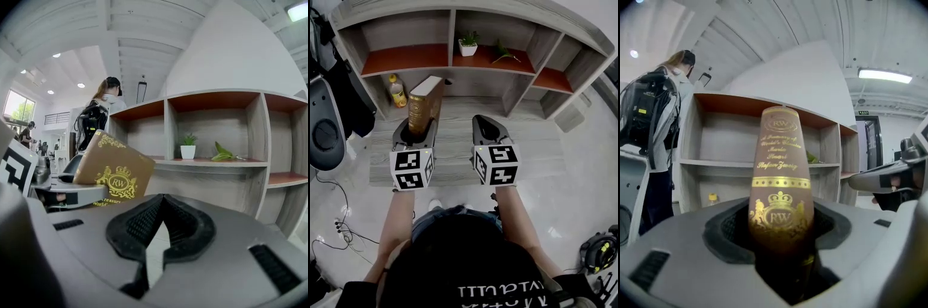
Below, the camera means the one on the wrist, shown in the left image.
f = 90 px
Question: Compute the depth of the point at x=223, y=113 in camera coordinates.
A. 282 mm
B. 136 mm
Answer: A. 282 mm

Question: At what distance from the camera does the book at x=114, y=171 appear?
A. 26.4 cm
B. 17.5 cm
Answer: B. 17.5 cm

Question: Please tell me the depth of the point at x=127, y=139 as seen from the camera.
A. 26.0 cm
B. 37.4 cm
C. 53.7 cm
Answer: C. 53.7 cm

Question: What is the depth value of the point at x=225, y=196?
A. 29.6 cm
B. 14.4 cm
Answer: A. 29.6 cm

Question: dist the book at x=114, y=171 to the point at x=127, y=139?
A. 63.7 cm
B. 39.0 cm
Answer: B. 39.0 cm

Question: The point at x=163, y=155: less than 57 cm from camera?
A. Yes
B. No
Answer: A. Yes

